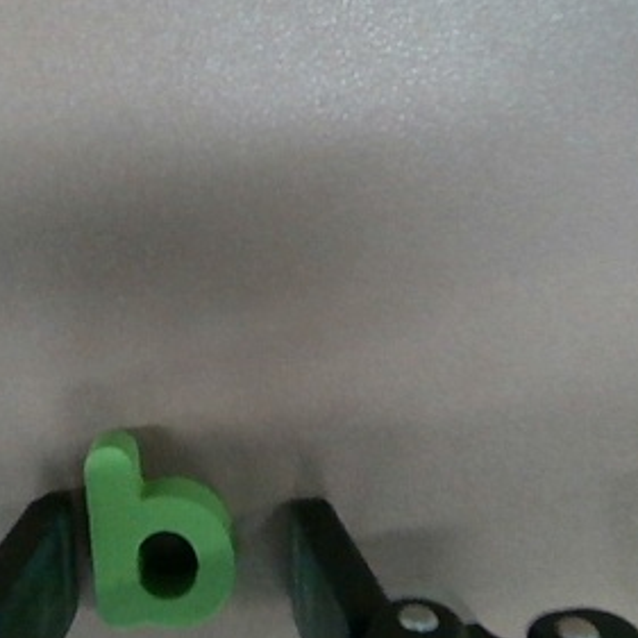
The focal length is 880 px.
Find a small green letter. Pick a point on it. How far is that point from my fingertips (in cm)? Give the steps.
Where the fingertips would meet: pixel (182, 537), depth ≈ 16.4 cm
Small green letter: pixel (162, 548), depth ≈ 15.4 cm
Ahead = object depth - fingertip depth = 15.4 - 16.4 = -1.0 cm
Right of the fingertips ≈ -0.3 cm
Down from the fingertips ≈ -0.2 cm
Straight-line distance = √(ahead² + right² + down²) = √((-1.0)² + (-0.3)² + (-0.2)²) = 1.1 cm
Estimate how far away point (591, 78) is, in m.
0.143
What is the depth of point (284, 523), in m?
0.152
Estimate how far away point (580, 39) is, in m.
0.142
